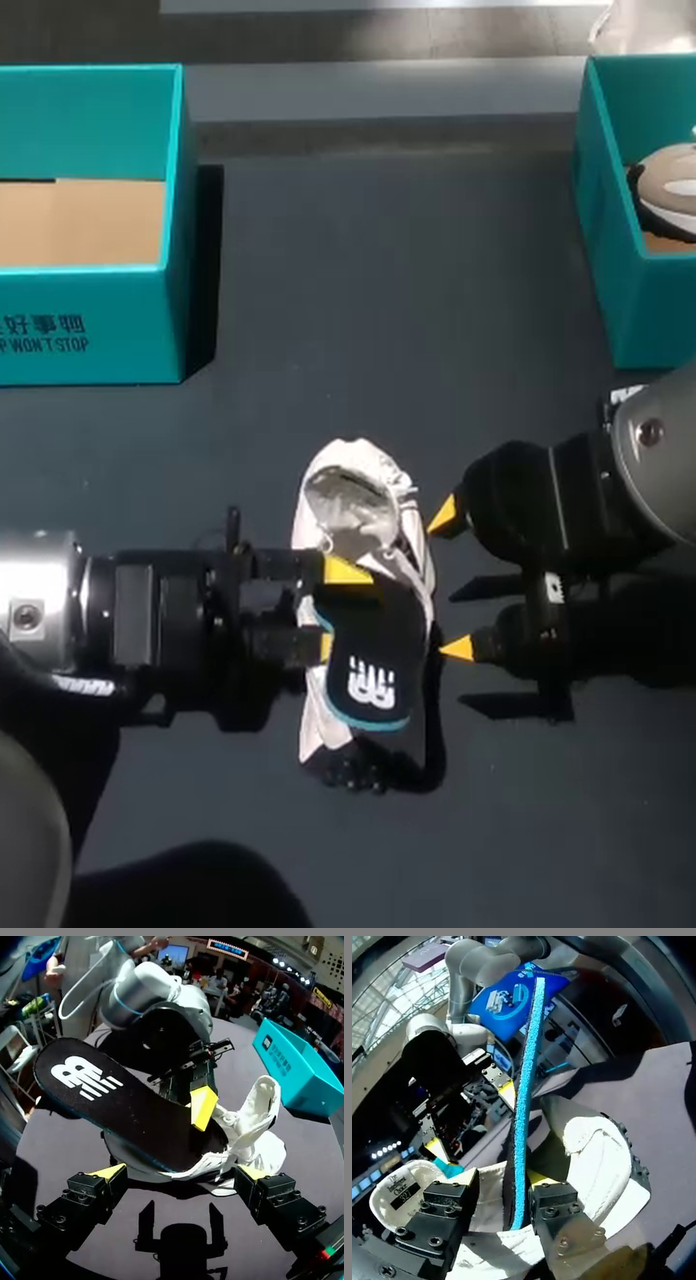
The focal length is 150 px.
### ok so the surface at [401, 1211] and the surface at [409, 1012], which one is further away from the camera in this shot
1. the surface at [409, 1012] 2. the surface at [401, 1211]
1

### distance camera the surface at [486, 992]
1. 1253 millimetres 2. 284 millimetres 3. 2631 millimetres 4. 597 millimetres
1

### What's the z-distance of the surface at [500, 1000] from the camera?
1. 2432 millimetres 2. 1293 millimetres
2

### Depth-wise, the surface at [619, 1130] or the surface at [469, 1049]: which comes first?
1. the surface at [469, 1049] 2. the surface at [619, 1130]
2

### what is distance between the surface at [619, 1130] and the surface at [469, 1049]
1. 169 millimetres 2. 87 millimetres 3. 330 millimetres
3

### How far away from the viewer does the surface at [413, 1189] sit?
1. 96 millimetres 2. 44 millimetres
1

